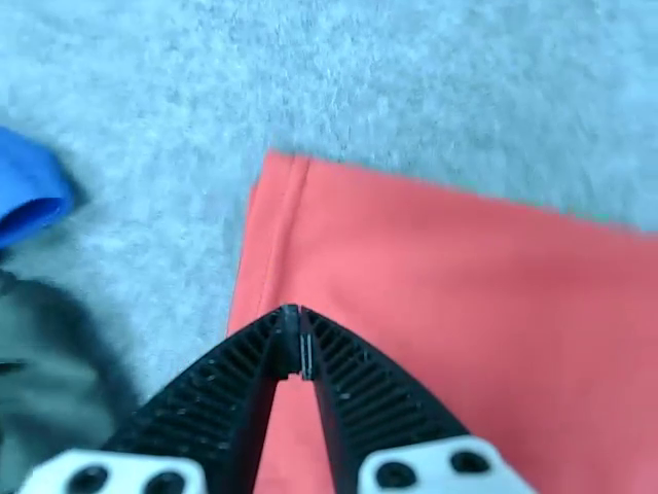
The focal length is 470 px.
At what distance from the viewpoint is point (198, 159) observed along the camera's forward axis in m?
0.200

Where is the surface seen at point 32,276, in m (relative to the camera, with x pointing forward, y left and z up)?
(0.202, 0.122, -0.015)

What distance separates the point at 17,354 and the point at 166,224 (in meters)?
0.075

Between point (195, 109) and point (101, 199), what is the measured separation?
2.18 inches

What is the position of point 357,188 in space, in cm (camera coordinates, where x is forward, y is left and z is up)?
(20.3, -1.8, 2.3)

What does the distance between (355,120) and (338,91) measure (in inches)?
0.56

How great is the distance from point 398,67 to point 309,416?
6.19 inches

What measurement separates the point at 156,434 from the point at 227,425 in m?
0.012

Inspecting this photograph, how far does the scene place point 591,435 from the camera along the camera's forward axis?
0.699 ft

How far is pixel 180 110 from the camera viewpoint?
198mm

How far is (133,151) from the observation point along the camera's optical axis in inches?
7.82

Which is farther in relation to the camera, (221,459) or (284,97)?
(284,97)

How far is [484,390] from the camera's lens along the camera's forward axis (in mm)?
210

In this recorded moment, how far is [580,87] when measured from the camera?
0.663 feet

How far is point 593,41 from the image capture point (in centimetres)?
20.0

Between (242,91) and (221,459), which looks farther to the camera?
(242,91)

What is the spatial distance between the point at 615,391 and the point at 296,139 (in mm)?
182

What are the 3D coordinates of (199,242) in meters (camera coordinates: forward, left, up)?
(0.202, 0.051, 0.000)

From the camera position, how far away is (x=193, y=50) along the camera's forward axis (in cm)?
19.6

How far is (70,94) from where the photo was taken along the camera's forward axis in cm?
19.7
